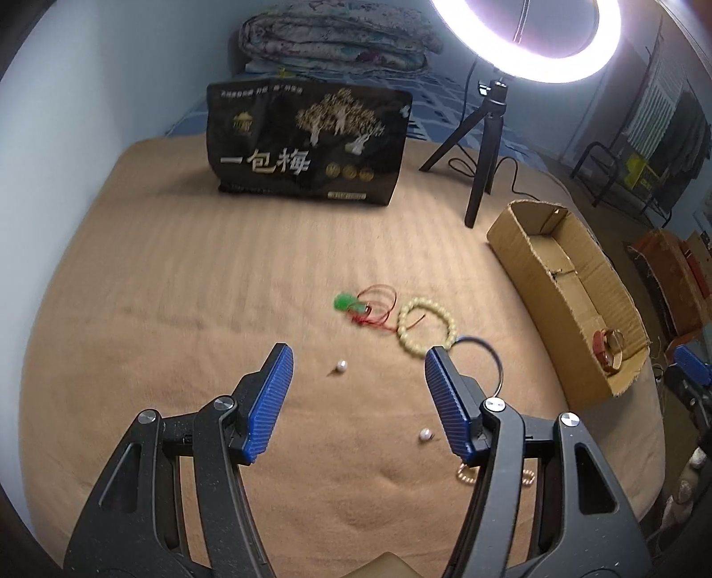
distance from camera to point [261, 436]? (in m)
I'd estimate 0.071 m.
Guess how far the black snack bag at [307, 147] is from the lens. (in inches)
About 11.1 in.
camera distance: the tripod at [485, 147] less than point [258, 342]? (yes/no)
no
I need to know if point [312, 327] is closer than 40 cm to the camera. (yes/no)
yes
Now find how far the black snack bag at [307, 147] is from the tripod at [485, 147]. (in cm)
I get 22.5 cm.
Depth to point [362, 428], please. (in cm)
19.0 cm, roughly.
